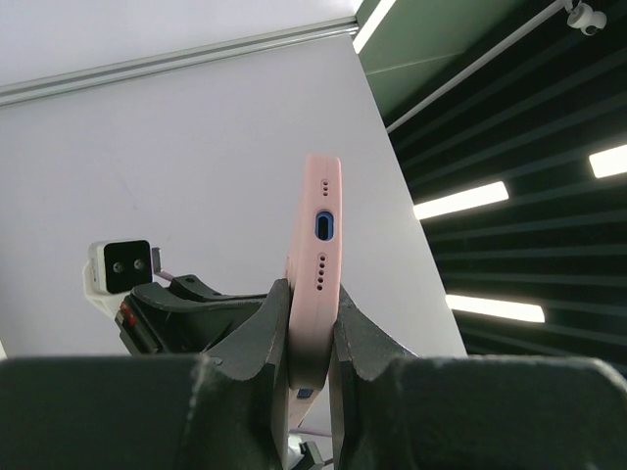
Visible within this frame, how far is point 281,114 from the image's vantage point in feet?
2.95

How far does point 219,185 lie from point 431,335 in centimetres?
63.5

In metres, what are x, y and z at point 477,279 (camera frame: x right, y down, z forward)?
(1.116, 0.264, 2.643)

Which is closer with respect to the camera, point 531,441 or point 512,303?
point 531,441

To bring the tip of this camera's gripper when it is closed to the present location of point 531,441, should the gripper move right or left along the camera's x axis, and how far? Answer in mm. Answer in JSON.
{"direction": "right", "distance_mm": 19}

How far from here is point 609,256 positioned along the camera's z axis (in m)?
1.77

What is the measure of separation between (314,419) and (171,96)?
799 millimetres

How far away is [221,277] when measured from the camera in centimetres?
84.6

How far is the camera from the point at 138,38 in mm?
739

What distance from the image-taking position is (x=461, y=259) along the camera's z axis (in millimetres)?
2729

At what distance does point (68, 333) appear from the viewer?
760mm

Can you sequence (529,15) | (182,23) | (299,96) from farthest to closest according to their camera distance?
(529,15)
(299,96)
(182,23)

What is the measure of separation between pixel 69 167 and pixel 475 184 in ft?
7.35

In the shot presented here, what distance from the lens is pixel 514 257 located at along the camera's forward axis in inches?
90.09

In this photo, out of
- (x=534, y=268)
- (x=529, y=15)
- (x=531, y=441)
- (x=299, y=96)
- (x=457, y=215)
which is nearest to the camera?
(x=531, y=441)

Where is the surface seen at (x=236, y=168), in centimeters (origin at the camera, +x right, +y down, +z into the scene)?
(-17.8, -16.3, 86.5)

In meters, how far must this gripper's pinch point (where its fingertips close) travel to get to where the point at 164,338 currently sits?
0.16

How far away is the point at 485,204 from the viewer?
2316 mm

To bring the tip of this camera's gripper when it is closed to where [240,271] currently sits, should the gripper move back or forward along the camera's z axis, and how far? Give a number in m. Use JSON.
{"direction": "forward", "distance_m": 0.708}

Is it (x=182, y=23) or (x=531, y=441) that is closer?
(x=531, y=441)

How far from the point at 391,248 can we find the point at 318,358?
874 mm

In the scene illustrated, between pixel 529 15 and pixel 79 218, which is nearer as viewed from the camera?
pixel 79 218

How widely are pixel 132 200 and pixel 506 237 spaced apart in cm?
214.2

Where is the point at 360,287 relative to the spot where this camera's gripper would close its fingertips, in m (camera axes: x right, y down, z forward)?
(0.108, 0.094, 0.779)

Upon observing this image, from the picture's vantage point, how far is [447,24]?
1.83 meters

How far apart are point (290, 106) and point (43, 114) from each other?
0.51m

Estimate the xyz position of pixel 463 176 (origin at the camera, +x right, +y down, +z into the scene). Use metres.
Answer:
(0.958, -0.418, 2.481)
